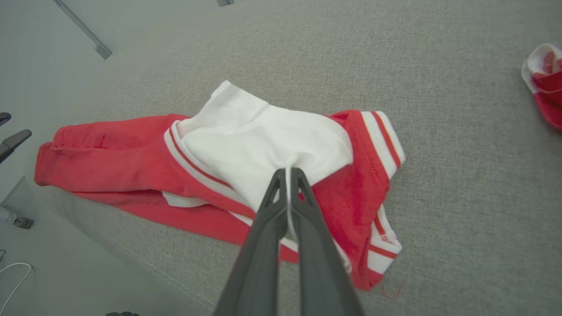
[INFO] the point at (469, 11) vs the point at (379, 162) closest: point at (379, 162)
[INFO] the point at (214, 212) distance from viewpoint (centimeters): 17
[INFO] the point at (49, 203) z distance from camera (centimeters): 33
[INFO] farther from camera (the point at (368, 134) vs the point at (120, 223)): point at (120, 223)
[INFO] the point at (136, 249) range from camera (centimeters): 23
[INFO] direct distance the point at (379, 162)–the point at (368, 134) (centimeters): 2
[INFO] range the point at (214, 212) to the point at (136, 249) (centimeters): 13
